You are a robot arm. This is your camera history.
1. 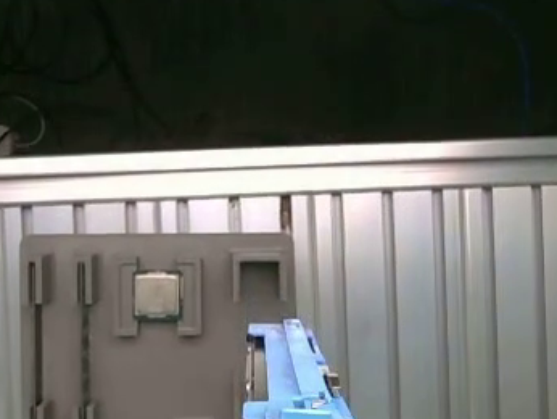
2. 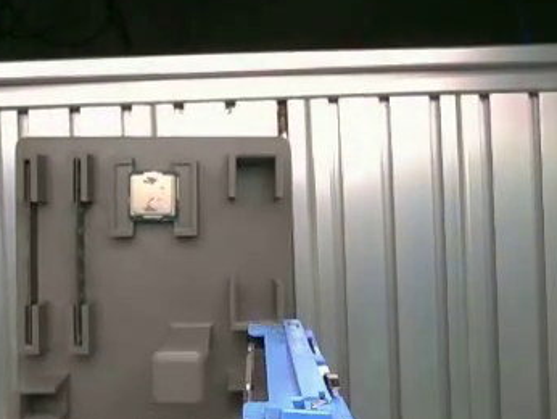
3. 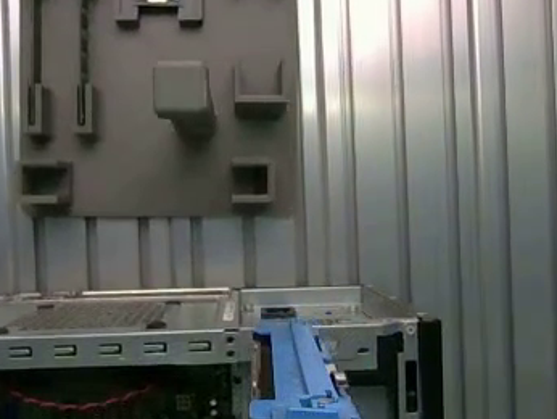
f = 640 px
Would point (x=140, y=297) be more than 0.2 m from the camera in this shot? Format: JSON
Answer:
{"answer": true}
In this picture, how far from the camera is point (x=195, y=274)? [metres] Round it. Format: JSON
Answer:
{"answer_m": 0.5}
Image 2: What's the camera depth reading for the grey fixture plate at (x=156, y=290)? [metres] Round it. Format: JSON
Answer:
{"answer_m": 0.5}
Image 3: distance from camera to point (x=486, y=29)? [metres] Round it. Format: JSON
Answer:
{"answer_m": 0.5}
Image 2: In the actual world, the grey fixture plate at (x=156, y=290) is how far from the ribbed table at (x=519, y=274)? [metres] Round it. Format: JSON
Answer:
{"answer_m": 0.3}
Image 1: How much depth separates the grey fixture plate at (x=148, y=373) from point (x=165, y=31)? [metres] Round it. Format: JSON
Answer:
{"answer_m": 0.8}
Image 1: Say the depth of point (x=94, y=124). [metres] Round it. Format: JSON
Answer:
{"answer_m": 1.3}
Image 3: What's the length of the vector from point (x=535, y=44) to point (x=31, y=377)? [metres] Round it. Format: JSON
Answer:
{"answer_m": 0.5}
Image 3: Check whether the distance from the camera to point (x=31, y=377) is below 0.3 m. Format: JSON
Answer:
{"answer": false}
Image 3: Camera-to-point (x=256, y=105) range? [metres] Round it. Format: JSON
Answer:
{"answer_m": 0.5}
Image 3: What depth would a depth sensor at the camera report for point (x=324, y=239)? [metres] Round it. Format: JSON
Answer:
{"answer_m": 0.5}
